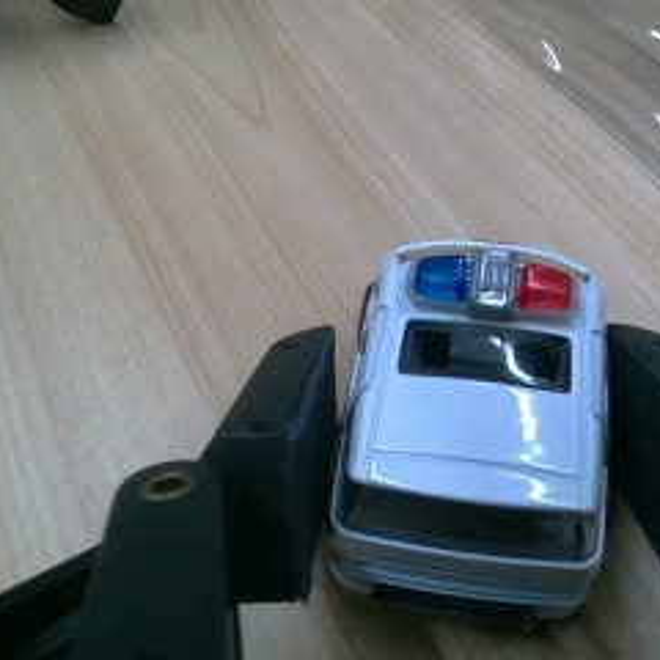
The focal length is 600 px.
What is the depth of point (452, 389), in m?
0.08
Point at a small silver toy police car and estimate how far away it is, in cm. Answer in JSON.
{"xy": [471, 424], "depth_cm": 7.5}
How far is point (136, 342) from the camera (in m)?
0.12
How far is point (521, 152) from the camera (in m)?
0.15
